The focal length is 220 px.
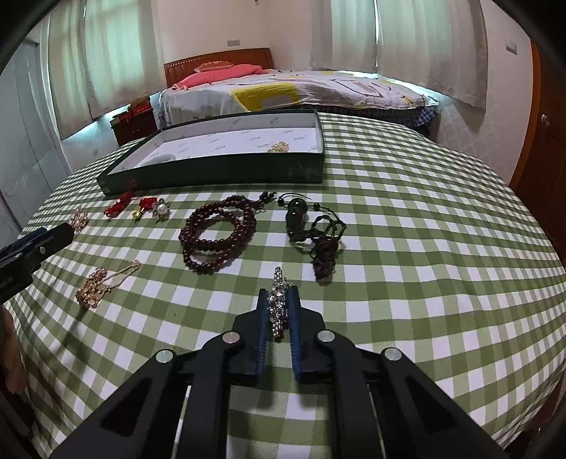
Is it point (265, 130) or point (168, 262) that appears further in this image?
point (265, 130)

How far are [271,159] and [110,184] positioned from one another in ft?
0.81

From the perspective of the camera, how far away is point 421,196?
0.664ft

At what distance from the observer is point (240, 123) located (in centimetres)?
36.8

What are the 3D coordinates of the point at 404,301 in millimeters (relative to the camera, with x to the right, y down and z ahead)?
(84, 39, 121)

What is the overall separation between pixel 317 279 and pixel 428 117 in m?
1.49

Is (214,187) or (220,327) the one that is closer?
(220,327)

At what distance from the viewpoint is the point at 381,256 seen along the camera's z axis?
15.0 centimetres

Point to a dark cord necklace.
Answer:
(315, 229)

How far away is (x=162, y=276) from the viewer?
0.15 m

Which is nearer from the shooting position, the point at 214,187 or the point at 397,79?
the point at 214,187

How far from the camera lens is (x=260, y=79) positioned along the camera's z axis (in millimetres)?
755

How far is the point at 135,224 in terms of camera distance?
0.657 feet

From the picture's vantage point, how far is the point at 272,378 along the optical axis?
0.321 ft

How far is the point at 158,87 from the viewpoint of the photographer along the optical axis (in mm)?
1642

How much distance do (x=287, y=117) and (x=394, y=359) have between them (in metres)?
0.40

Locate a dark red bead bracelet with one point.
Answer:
(219, 233)

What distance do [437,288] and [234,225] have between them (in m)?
0.17

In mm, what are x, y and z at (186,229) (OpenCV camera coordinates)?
(-76, -11, 173)
